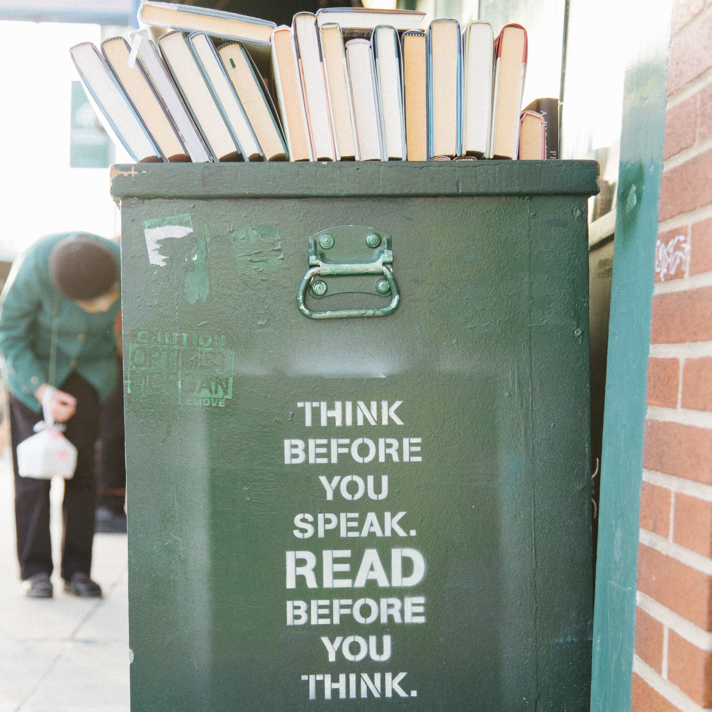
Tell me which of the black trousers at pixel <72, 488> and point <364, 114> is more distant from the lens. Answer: The black trousers at pixel <72, 488>, I'd say.
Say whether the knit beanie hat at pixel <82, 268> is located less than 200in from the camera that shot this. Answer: Yep
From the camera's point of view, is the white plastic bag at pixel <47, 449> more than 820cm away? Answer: Nope
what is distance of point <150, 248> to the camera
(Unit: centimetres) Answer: Looks like 225.3cm.
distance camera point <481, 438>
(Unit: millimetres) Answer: Maybe 2274mm.
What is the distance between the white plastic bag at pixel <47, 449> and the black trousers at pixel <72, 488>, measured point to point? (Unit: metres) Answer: Roughly 0.402m in a straight line.
